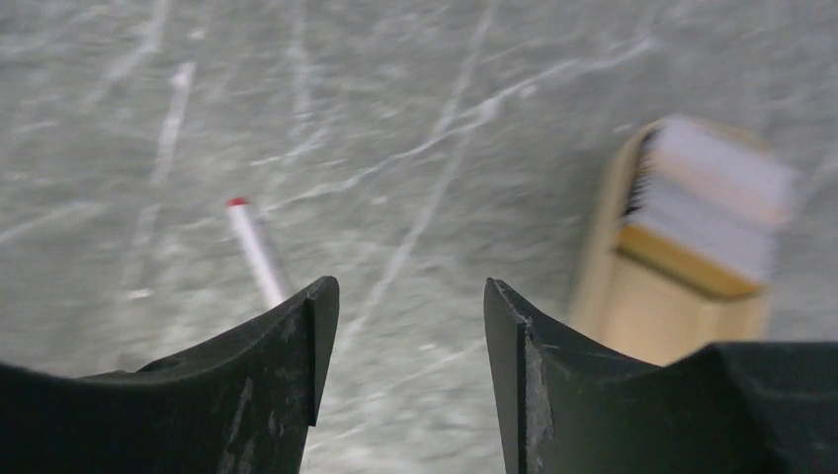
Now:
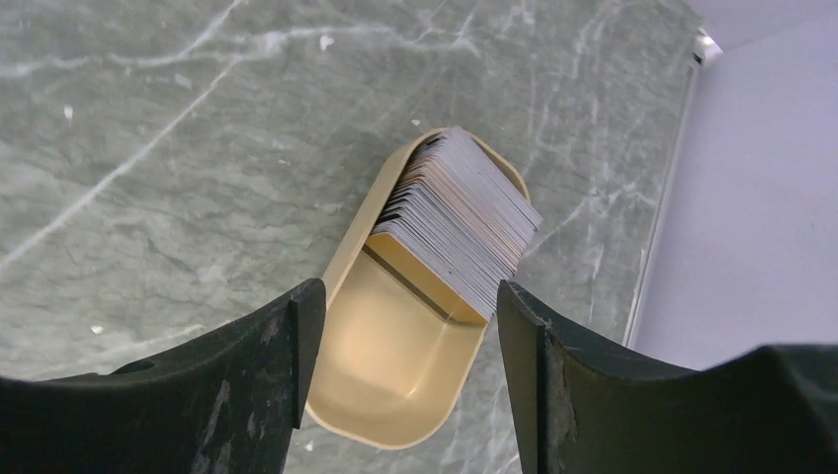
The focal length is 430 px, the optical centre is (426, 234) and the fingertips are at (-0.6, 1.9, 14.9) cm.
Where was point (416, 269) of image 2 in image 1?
[670, 251]
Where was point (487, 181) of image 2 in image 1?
[721, 154]
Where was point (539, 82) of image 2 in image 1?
[736, 48]
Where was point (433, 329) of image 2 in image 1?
[696, 312]
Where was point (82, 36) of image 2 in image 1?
[377, 149]
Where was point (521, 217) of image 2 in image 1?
[770, 179]
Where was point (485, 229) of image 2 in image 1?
[735, 198]
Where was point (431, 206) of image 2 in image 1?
[673, 189]
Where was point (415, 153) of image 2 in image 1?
[641, 149]
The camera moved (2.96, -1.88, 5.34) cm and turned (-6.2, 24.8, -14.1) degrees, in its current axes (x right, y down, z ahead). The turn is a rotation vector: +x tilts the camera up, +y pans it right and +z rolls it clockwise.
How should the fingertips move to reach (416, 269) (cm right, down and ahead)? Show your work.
In image 1: (670, 251)
Lens distortion: small
With the camera's turn undone = (670, 251) rotated by (6.2, -24.8, 14.1) degrees = (459, 235)
Parallax in x = 459 - 416 = 43 px
Pixels from centre = 459 - 426 = 33 px
Depth = (focal length * move right - pixels from centre * move ahead) / parallax = (430 * 2.96 - 33 * 5.34) / 43 = (1272.8 - 176.22) / 43 = 1096.58 / 43 = 25.5 cm
Right of the camera = (x - centre x) * depth / focal length = (416 - 426) * 25.5 / 430 = -0.6 cm
Down from the camera = (y - centre y) * depth / focal length = (269 - 234) * 25.5 / 430 = 2.1 cm
From the fingertips = (right, down, depth) - fingertips = (-0.6, 2.1, 25.5) - (-0.6, 1.9, 14.9) = (0.0, 0.2, 10.6) cm
Would closing now pinch that exact spot? no
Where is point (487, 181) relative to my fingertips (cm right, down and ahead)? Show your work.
In image 1: (721, 154)
Lens distortion: small, but the parallax is too slight for a reliable depth
Estimated depth ≈ 25.5 cm
Right of the camera = (x - centre x) * depth / focal length = (487 - 426) * 25.5 / 430 = 3.6 cm
Down from the camera = (y - centre y) * depth / focal length = (181 - 234) * 25.5 / 430 = -3.1 cm
From the fingertips = (right, down, depth) - fingertips = (3.6, -3.1, 25.5) - (-0.6, 1.9, 14.9) = (4.2, -5.0, 10.6) cm
Would closing now pinch that exact spot? no
